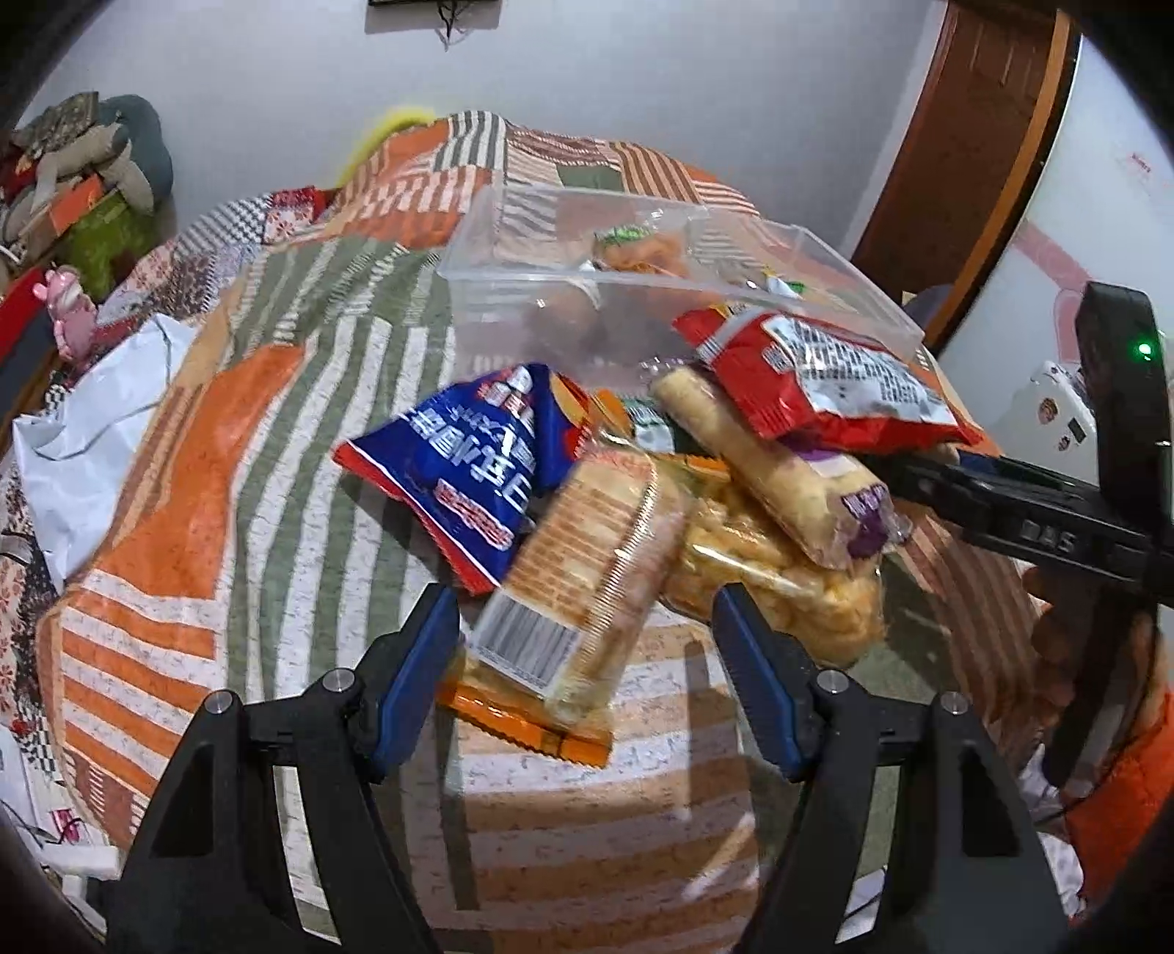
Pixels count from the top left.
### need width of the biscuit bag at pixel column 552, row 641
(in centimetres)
about 3.9 centimetres

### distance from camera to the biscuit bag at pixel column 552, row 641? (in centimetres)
about 11.1 centimetres

